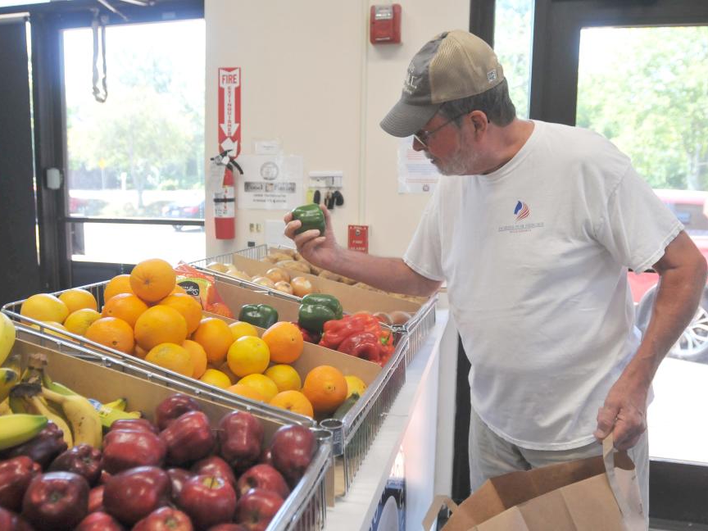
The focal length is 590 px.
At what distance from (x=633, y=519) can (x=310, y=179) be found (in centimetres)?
212

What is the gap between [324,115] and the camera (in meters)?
2.86

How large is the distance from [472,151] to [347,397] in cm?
66

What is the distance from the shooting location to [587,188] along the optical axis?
1.40 metres

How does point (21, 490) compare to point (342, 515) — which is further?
point (342, 515)

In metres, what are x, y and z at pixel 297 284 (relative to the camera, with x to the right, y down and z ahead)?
(-0.22, 0.07, 2.28)

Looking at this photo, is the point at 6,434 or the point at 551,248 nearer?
the point at 6,434

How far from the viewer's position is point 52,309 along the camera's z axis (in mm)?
1442

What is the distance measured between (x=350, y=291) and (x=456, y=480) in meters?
1.30

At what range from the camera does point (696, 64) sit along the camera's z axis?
8.43 ft

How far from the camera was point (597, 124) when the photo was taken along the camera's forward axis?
271 centimetres

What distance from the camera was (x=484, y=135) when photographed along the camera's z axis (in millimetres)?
1436

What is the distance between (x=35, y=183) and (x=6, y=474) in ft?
10.5

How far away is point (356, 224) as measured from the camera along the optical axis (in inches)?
113

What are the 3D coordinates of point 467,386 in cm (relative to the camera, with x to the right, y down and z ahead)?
(55, 59, 288)

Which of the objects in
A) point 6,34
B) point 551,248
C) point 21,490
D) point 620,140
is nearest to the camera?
point 21,490

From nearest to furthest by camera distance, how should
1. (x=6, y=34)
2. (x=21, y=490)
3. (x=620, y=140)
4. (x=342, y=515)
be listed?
(x=21, y=490) → (x=342, y=515) → (x=620, y=140) → (x=6, y=34)

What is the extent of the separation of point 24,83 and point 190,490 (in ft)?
11.3

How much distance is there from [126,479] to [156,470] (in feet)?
0.13

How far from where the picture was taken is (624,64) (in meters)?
2.64

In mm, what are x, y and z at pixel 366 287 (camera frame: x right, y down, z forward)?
(53, 92, 2490)

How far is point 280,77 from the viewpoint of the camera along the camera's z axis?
2882 millimetres

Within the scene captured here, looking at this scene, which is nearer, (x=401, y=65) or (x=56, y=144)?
(x=401, y=65)
